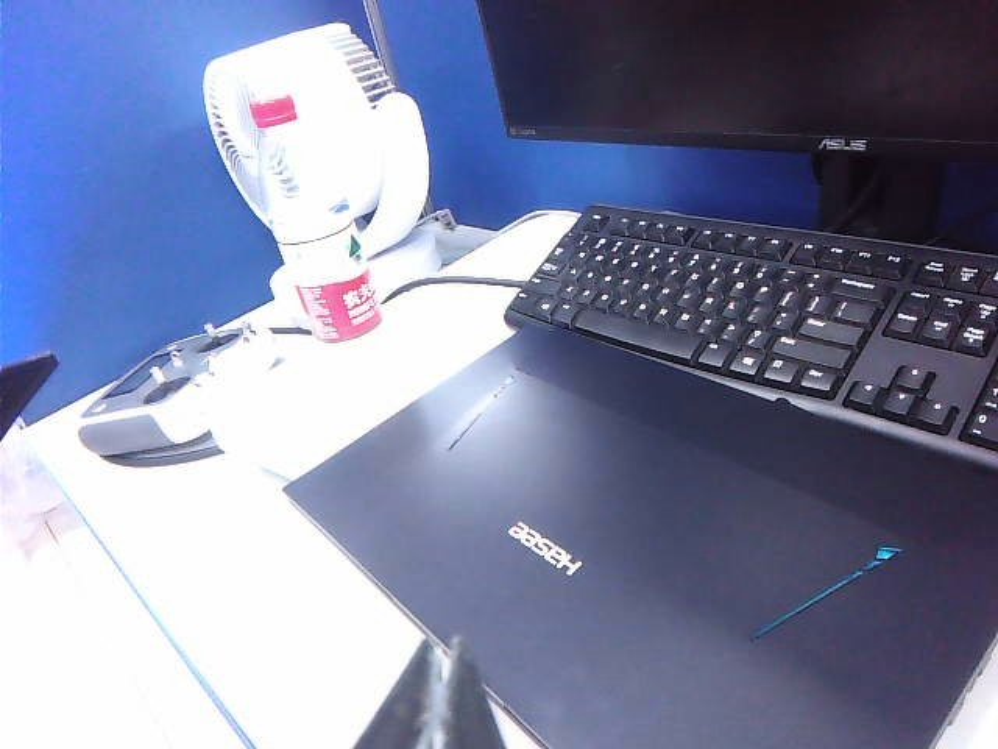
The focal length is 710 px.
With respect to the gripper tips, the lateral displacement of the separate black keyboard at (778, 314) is 187 millimetres right.
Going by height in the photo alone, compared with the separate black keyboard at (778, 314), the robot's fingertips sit lower.
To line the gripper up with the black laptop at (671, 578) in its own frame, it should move 83 millimetres right and 180 millimetres down.
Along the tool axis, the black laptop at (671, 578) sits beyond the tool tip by 178 millimetres.
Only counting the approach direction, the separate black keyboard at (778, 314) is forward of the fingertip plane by 379 millimetres.
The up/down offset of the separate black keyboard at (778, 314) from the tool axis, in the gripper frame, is 139 millimetres down.
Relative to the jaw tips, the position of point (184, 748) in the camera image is lower.
